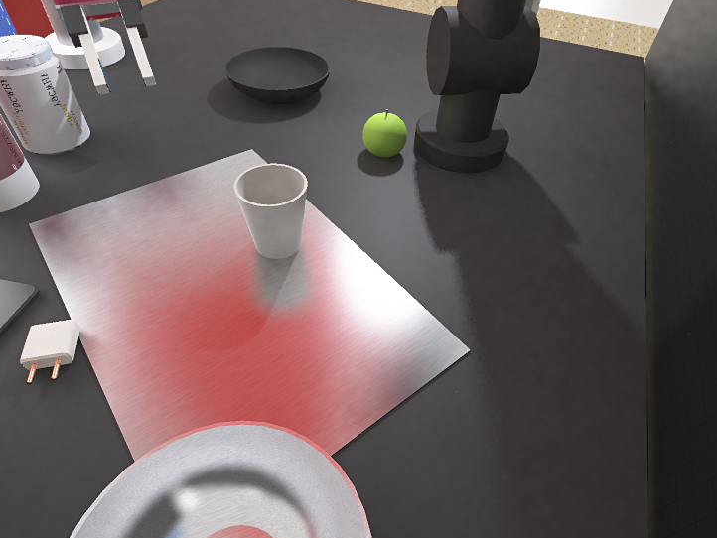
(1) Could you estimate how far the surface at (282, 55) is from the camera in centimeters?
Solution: 85.1 cm, roughly.
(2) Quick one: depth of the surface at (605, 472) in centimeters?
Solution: The depth is 37.6 cm.
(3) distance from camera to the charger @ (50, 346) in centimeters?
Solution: Its depth is about 42.2 cm.
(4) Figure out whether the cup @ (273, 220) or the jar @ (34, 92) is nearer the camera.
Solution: The cup, it seems.
